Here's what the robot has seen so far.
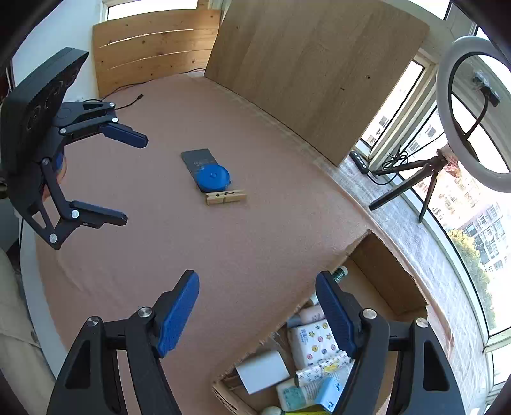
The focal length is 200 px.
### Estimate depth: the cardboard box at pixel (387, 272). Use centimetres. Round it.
23 centimetres

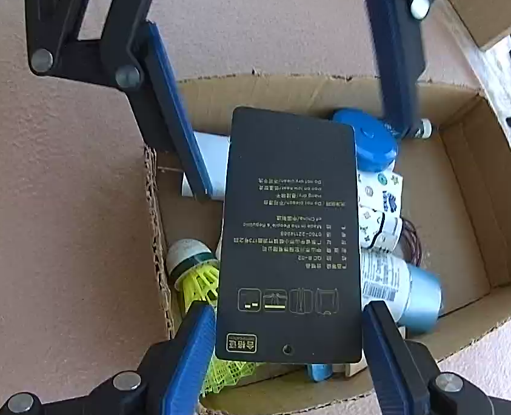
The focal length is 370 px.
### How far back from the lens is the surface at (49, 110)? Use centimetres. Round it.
23 centimetres

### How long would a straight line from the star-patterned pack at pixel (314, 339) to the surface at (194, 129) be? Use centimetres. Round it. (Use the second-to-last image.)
41 centimetres

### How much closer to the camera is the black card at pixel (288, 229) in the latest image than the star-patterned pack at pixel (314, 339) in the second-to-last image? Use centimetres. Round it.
5 centimetres

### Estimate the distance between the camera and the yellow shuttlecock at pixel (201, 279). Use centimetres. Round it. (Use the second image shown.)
19 centimetres

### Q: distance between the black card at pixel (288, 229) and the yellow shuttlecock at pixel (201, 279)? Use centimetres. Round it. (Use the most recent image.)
8 centimetres

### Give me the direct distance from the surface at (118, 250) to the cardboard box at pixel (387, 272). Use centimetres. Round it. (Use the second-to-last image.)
37 centimetres

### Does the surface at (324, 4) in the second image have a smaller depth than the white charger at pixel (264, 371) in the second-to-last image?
no

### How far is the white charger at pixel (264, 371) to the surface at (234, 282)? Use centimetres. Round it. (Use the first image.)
11 centimetres

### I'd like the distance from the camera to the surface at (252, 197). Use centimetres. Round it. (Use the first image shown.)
30 centimetres

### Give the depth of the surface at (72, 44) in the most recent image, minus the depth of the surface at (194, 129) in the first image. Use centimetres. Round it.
-27 centimetres

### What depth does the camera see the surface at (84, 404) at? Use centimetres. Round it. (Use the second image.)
7 centimetres

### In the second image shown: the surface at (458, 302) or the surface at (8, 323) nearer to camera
the surface at (8, 323)

